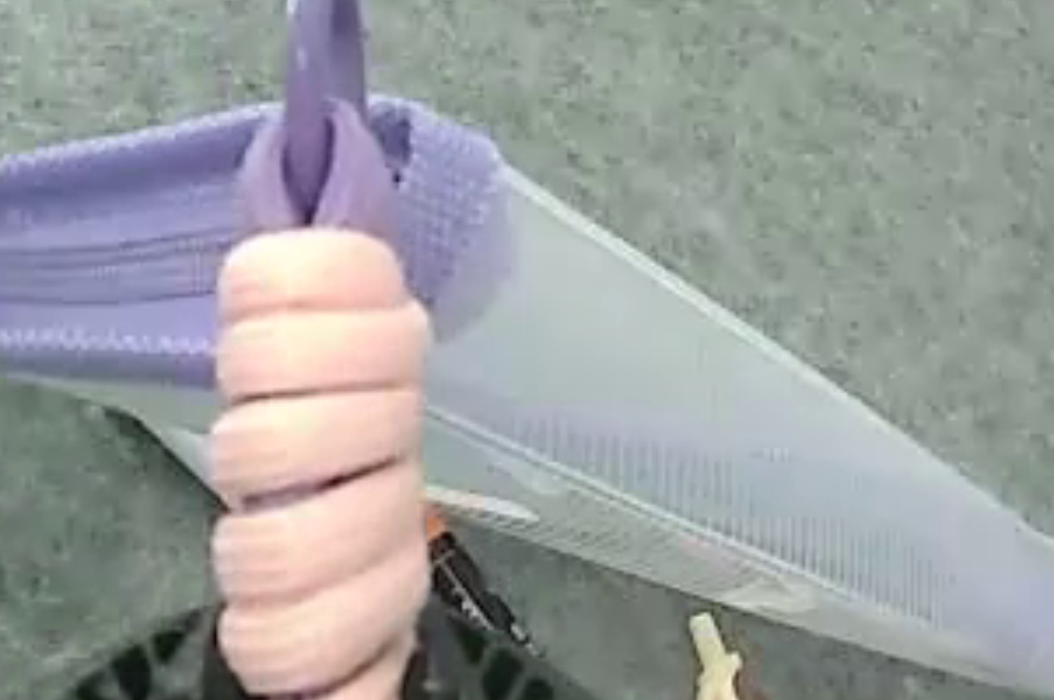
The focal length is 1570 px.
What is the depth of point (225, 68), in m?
0.384
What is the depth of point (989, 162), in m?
0.435
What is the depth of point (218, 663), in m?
0.117
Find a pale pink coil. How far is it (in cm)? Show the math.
Pixel: (323, 334)
Edge pixels: (220, 575), (426, 578)
Apparent size = sqrt((426 - 220)^2 + (578 - 575)^2) = 206 px
Real size: about 1.7 cm
Depth = focal length * real size / apparent size = 1570 * 1.7 / 206 = 13.0 cm
